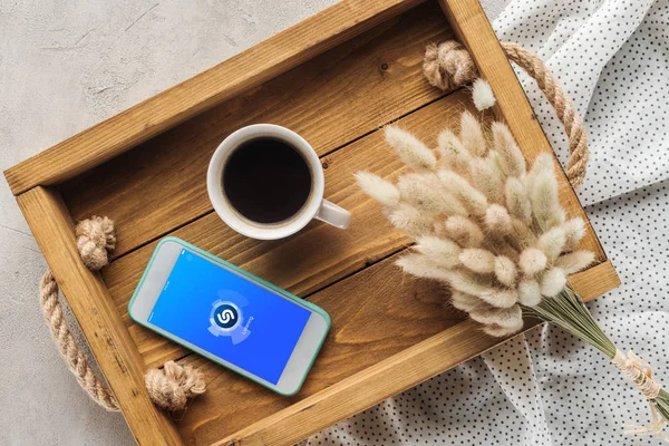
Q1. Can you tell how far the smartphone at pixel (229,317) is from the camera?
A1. 757 millimetres.

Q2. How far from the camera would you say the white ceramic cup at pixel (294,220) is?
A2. 726 millimetres.

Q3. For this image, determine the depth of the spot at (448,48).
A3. 736 millimetres.

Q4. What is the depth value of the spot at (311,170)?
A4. 720 millimetres.

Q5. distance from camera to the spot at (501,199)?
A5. 660 millimetres.

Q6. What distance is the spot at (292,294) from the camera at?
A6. 752 millimetres.

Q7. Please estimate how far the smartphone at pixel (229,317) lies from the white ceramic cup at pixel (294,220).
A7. 95 millimetres.

